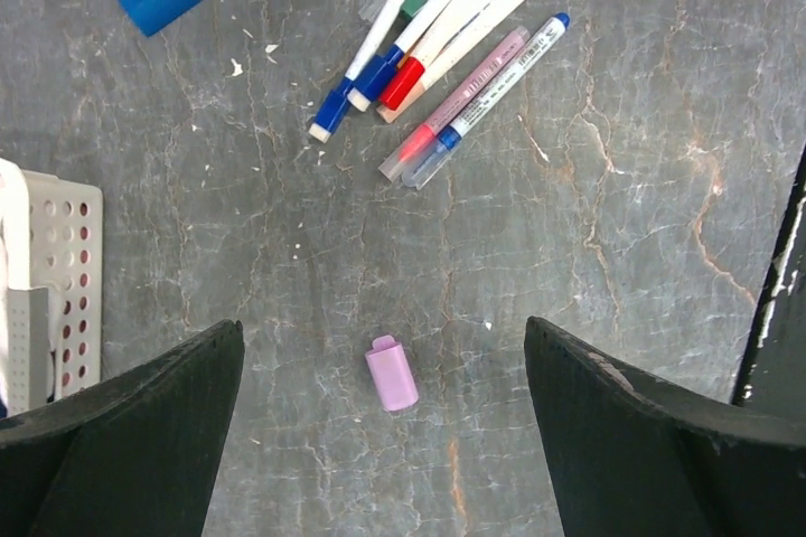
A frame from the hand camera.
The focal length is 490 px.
[request] Tell me the gap between the fingertips and the blue cap at (378,72).
[reply] roughly 0.186 meters
[request] How far ahead of the fingertips, in the direction they point, is the basket at (53,223)?
[reply] roughly 0.110 meters
[request] With respect to the gripper, is the basket at (53,223) located on the left or on the right?
[reply] left
